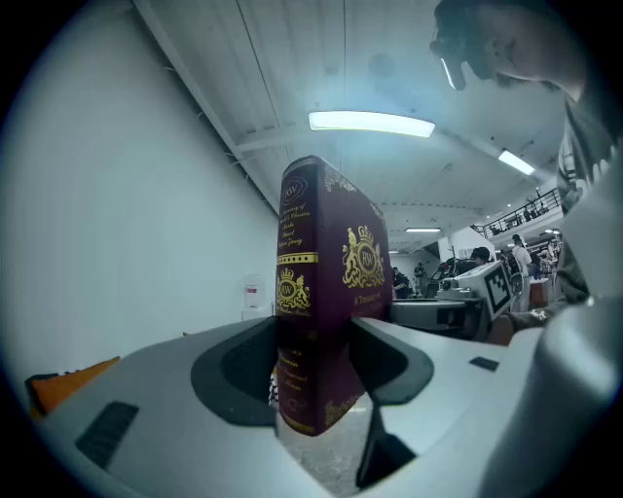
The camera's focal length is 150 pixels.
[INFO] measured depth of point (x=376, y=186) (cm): 245
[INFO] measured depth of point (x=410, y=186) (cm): 236
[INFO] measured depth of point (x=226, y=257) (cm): 158
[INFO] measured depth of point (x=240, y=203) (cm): 188
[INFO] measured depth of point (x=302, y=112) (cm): 119
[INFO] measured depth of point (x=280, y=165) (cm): 196
